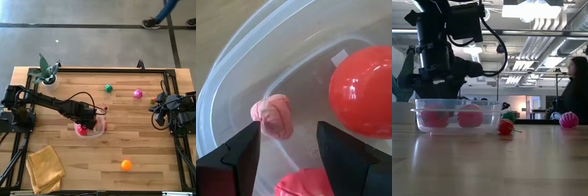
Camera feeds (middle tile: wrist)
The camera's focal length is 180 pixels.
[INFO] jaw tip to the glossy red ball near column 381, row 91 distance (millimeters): 54
